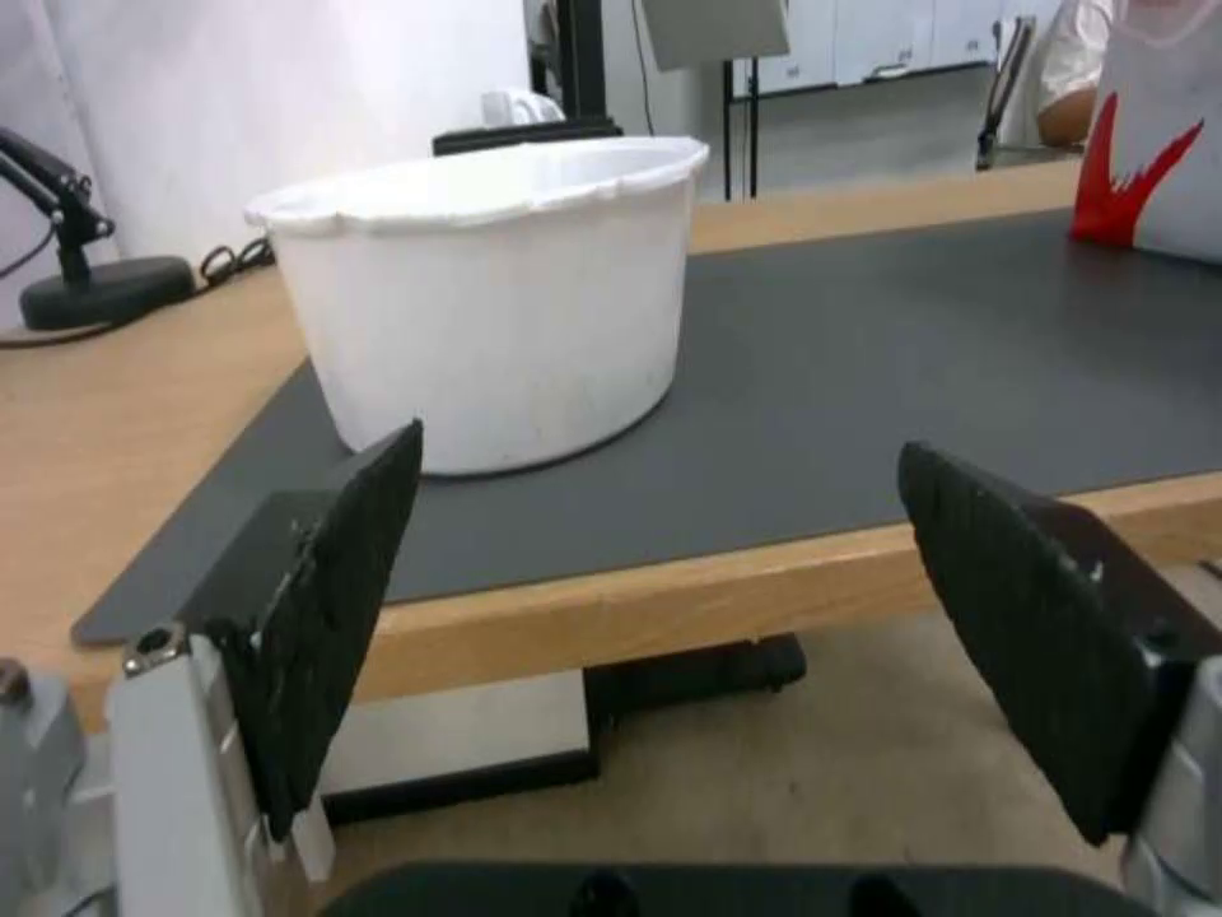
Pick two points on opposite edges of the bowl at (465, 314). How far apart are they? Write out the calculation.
True span ≈ 18.5 cm
Endpoints: (305, 337), (683, 284)
Span in pixels = sqrt((683 - 305)^2 + (337 - 284)^2) = 382 px
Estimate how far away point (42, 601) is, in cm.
25.4
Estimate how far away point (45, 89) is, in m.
0.708
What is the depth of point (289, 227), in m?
0.255
